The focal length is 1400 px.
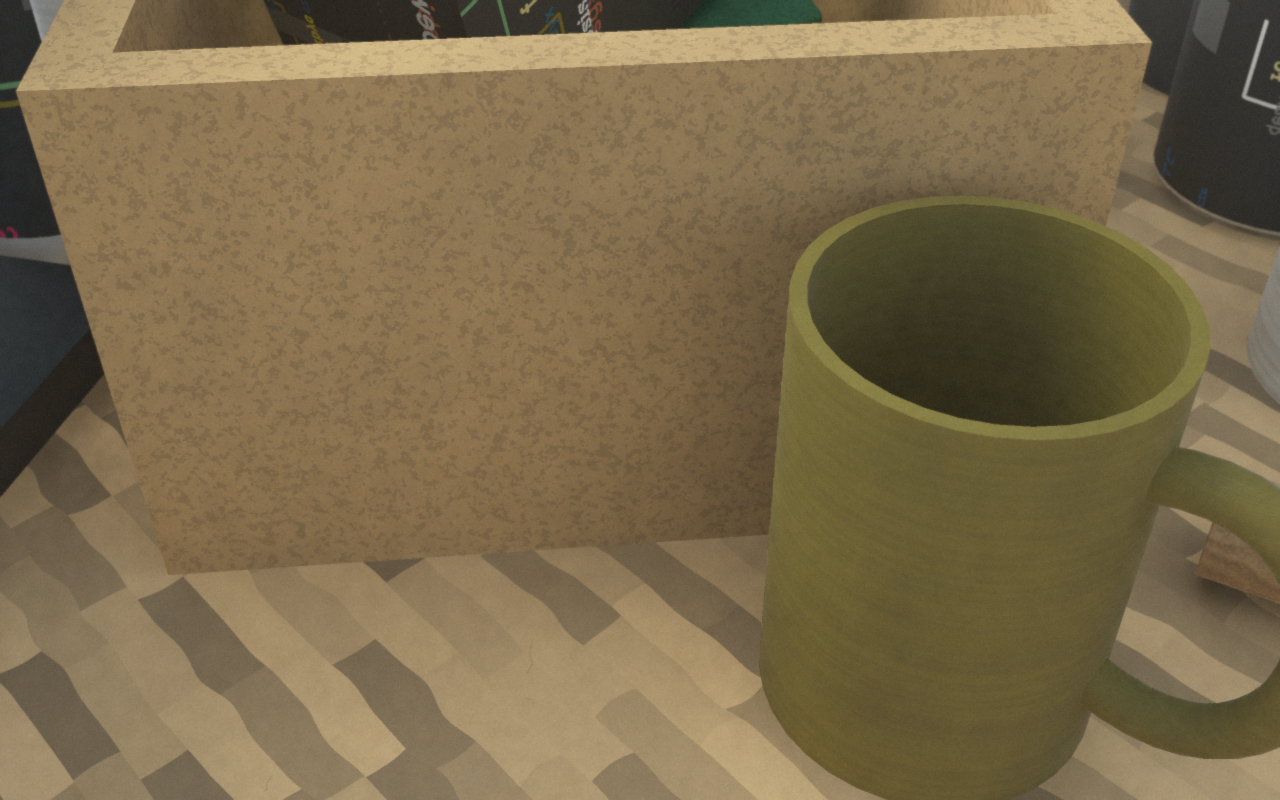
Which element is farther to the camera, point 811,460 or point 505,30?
point 505,30

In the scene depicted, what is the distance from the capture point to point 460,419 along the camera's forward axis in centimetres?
29.4

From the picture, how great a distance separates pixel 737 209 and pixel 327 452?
102 millimetres

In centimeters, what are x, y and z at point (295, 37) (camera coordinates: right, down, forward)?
(-8.4, -8.8, 33.9)

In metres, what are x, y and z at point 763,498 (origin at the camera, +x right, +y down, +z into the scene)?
(0.028, 0.022, 0.317)

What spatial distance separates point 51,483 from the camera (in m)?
0.338

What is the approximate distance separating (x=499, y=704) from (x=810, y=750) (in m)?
0.064

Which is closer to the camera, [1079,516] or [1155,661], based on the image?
[1079,516]

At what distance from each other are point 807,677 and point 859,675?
1.5cm

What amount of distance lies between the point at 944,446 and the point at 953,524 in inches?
0.63

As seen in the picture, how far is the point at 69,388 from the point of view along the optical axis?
1.168 feet

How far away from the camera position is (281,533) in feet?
1.018

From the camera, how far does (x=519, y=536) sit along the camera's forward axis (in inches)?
12.51

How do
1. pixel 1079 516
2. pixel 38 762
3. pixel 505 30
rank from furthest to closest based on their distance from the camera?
pixel 505 30 > pixel 38 762 > pixel 1079 516

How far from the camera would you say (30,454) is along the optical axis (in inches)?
13.54

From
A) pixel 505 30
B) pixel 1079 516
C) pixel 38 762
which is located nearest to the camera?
pixel 1079 516

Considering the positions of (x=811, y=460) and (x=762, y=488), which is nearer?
(x=811, y=460)

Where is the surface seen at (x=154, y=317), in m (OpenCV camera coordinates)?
(-0.094, -0.016, 0.270)

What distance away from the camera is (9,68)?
1.190ft

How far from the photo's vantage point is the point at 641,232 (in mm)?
268

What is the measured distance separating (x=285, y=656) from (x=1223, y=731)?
0.185 metres

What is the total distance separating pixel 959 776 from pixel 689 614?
70 millimetres

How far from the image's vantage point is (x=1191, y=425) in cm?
35.5
